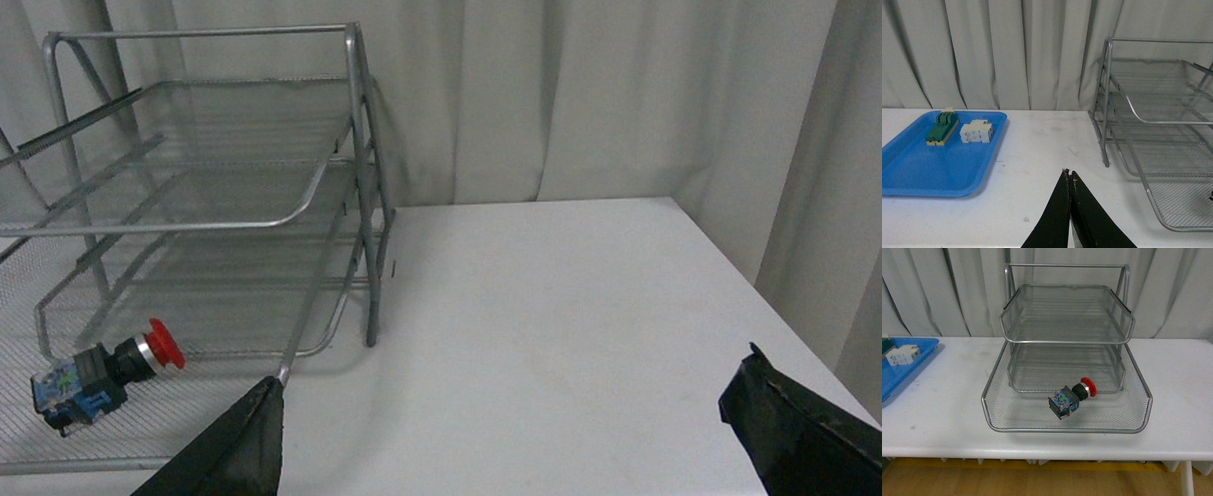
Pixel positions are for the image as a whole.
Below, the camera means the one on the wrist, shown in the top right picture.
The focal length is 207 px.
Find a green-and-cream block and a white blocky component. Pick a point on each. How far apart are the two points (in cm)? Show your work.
Green-and-cream block: at (941, 129), depth ≈ 56.3 cm
White blocky component: at (977, 132), depth ≈ 55.0 cm
Offset in the image plane ≈ 10.5 cm
Depth offset = 56.3 − 55.0 = 1.3 cm
Straight-line distance = √(offset in the image plane² + depth offset²) = √(10.5² + 1.3²) = 10.6 cm
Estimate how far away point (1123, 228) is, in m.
0.35
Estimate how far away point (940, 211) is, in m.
0.38
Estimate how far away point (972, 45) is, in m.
0.60
